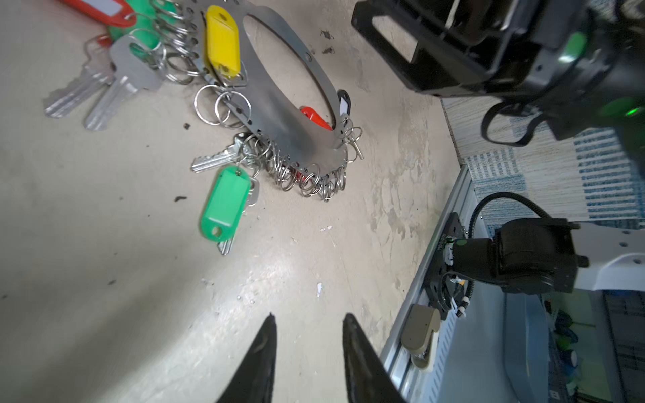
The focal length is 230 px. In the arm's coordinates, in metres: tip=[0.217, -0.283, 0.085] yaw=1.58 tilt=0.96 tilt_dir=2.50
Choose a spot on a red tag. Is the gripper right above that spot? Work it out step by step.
Red tag: pixel (101, 14)
Spot straight below the gripper: (235, 300)
Offset right in the image ≈ -0.087 m
Offset up in the image ≈ 0.138 m
Image right, in the arm's axes = (cos(yaw), sin(yaw)) = (cos(1.58), sin(1.58)) = (-0.009, 1.000)
Image up, in the arm's axes = (-sin(yaw), cos(yaw)) = (-1.000, -0.009)
Move = offset right × image right + offset up × image up = -0.087 × (-0.009, 1.000) + 0.138 × (-1.000, -0.009) = (-0.137, -0.088) m
New position = tip + move = (0.217, -0.283) + (-0.137, -0.088) = (0.080, -0.371) m
Length of the move = √((-0.137)² + (-0.088)²) = 0.163 m
Lined up (within 0.02 m)? 0.163 ≥ 0.02, so no
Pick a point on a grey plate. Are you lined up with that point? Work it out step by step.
Grey plate: pixel (305, 141)
Spot straight below the gripper: (235, 300)
Offset right in the image ≈ 0.053 m
Offset up in the image ≈ 0.119 m
Image right, in the arm's axes = (cos(yaw), sin(yaw)) = (cos(1.58), sin(1.58)) = (-0.009, 1.000)
Image up, in the arm's axes = (-sin(yaw), cos(yaw)) = (-1.000, -0.009)
Move = offset right × image right + offset up × image up = 0.053 × (-0.009, 1.000) + 0.119 × (-1.000, -0.009) = (-0.119, 0.052) m
New position = tip + move = (0.217, -0.283) + (-0.119, 0.052) = (0.098, -0.231) m
Length of the move = √((-0.119)² + 0.052²) = 0.130 m
Lined up (within 0.02 m)? 0.130 ≥ 0.02, so no
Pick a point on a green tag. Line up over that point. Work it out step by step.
Green tag: pixel (225, 207)
Spot straight below the gripper: (235, 300)
Offset right in the image ≈ -0.012 m
Offset up in the image ≈ 0.055 m
Image right, in the arm's axes = (cos(yaw), sin(yaw)) = (cos(1.58), sin(1.58)) = (-0.009, 1.000)
Image up, in the arm's axes = (-sin(yaw), cos(yaw)) = (-1.000, -0.009)
Move = offset right × image right + offset up × image up = -0.012 × (-0.009, 1.000) + 0.055 × (-1.000, -0.009) = (-0.055, -0.012) m
New position = tip + move = (0.217, -0.283) + (-0.055, -0.012) = (0.162, -0.295) m
Length of the move = √((-0.055)² + (-0.012)²) = 0.056 m
Lined up to begin with (within 0.02 m)? 0.056 ≥ 0.02, so no
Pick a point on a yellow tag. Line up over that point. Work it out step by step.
Yellow tag: pixel (222, 34)
Spot straight below the gripper: (235, 300)
Offset right in the image ≈ -0.028 m
Offset up in the image ≈ 0.163 m
Image right, in the arm's axes = (cos(yaw), sin(yaw)) = (cos(1.58), sin(1.58)) = (-0.009, 1.000)
Image up, in the arm's axes = (-sin(yaw), cos(yaw)) = (-1.000, -0.009)
Move = offset right × image right + offset up × image up = -0.028 × (-0.009, 1.000) + 0.163 × (-1.000, -0.009) = (-0.163, -0.029) m
New position = tip + move = (0.217, -0.283) + (-0.163, -0.029) = (0.054, -0.312) m
Length of the move = √((-0.163)² + (-0.029)²) = 0.166 m
Lined up to begin with (within 0.02 m)? 0.166 ≥ 0.02, so no
